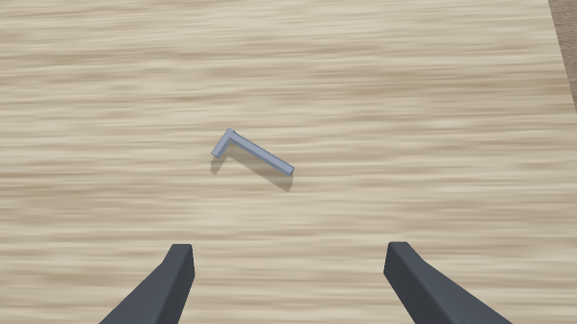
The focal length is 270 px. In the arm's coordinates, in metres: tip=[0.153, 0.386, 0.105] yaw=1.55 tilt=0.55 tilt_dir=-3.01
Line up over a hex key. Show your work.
Hex key: pixel (251, 150)
Spot straight below the gripper: (290, 250)
Gap right in the picture ~ -0.022 m
Gap up in the picture ~ 0.061 m
Picture right, in the arm's axes = (cos(yaw), sin(yaw)) = (cos(1.55), sin(1.55)) = (0.021, 1.000)
Picture up, in the arm's axes = (-sin(yaw), cos(yaw)) = (-1.000, 0.021)
Move = gap right * picture right + gap up * picture up = -0.022 * (0.021, 1.000) + 0.061 * (-1.000, 0.021) = (-0.061, -0.021) m
Goal = tip + move = (0.153, 0.386) + (-0.061, -0.021) = (0.092, 0.365) m
Distance to move = sqrt((-0.061)**2 + (-0.021)**2) = 0.065 m
Lined up already (within 0.02 m)? 0.065 >= 0.02, so no
